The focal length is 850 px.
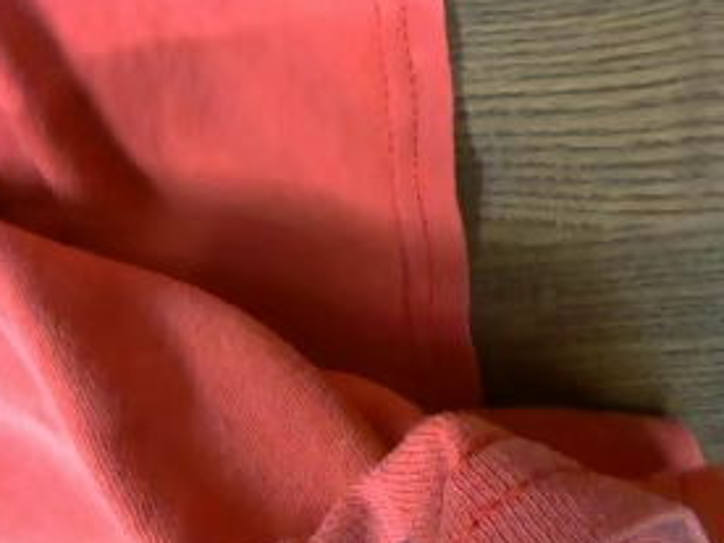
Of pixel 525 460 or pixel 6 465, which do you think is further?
pixel 6 465

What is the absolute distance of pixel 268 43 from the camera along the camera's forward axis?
19.2cm

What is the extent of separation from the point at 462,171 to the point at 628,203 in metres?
0.04

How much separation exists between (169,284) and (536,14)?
101 millimetres

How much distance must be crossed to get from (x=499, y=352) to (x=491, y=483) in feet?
0.35

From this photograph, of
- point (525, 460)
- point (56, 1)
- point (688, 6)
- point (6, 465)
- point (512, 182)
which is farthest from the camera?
point (6, 465)

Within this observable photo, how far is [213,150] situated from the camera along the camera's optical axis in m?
0.20

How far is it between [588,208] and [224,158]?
8.4cm

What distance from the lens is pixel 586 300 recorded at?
0.609ft

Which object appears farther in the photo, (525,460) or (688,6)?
(688,6)

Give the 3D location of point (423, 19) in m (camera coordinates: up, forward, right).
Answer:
(0.053, 0.180, 0.014)

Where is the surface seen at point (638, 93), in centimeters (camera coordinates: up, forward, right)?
(3.7, 17.1, 5.8)

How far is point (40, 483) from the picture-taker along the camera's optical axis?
22.9cm

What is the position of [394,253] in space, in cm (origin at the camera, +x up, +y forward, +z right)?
(0.4, 19.6, 0.8)

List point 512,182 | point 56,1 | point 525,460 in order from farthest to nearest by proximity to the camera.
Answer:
point 56,1 → point 512,182 → point 525,460

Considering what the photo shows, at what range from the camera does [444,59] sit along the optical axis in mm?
181

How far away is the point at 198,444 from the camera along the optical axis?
0.19m

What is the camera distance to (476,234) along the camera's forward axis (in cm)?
18.9

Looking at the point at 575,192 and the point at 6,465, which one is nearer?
the point at 575,192

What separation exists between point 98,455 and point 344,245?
70 mm

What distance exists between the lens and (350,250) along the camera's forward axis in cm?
19.9

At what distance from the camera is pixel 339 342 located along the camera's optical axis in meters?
0.21

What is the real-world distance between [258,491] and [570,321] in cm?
7.9
